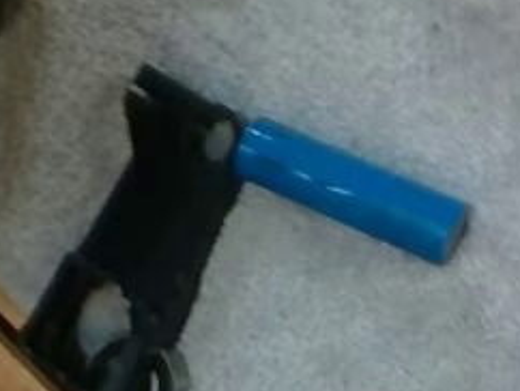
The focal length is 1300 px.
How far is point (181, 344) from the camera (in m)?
0.39
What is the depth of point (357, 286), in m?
0.37
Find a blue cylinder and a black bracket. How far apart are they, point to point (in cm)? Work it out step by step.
Blue cylinder: pixel (344, 187), depth: about 35.1 cm
Black bracket: pixel (147, 267), depth: about 37.5 cm
Offset in the image plane: about 5.7 cm
Depth offset = 37.5 - 35.1 = 2.4 cm
Total distance = sqrt(offset in the image plane^2 + depth offset^2) = sqrt(5.7^2 + 2.4^2) = 6.2 cm
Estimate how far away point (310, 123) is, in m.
0.37
